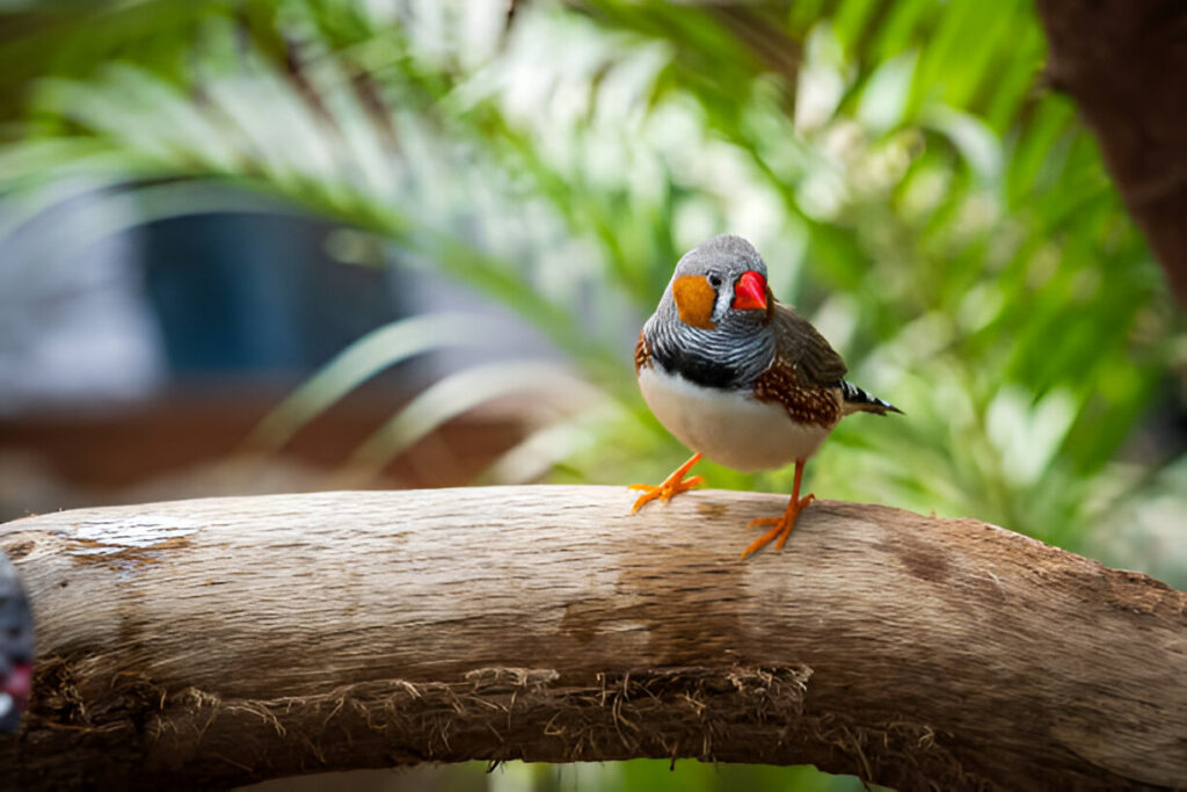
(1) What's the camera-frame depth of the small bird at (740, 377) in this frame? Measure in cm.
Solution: 35.1 cm
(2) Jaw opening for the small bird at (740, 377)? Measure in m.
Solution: 0.046 m
